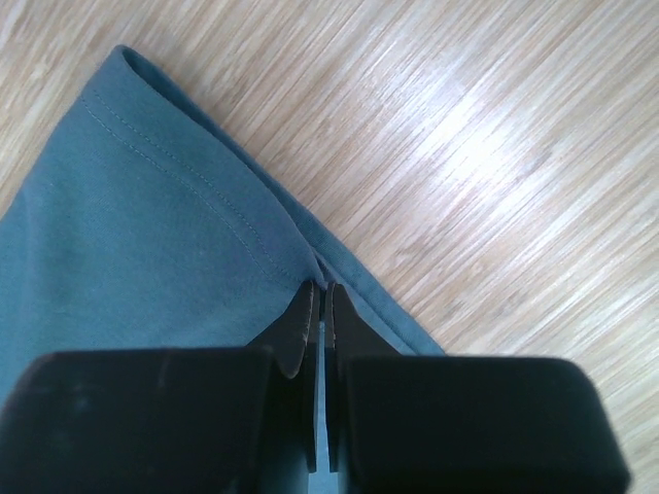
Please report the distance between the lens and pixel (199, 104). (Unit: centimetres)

About 15 cm

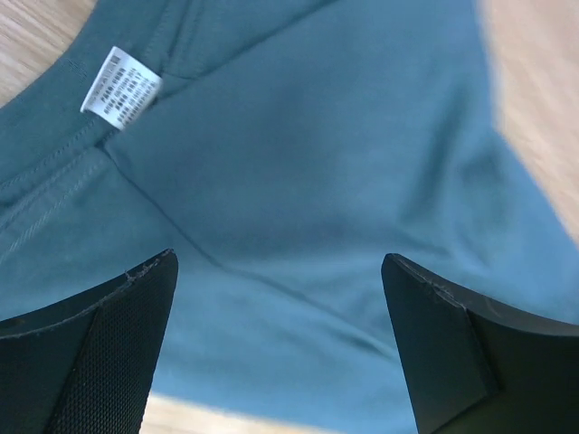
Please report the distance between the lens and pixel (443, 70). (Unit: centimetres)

About 18 cm

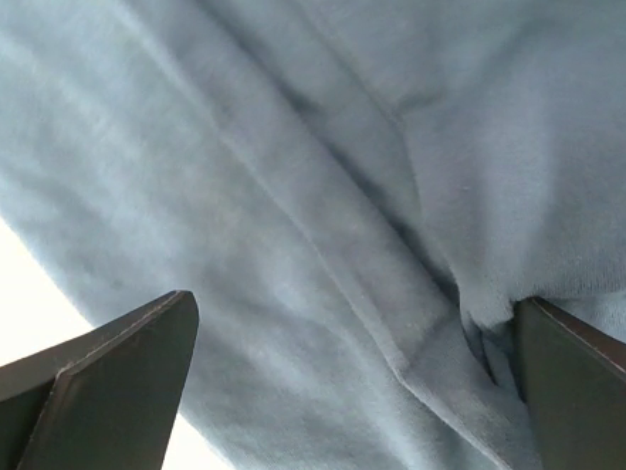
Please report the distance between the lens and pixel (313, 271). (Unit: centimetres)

About 15 cm

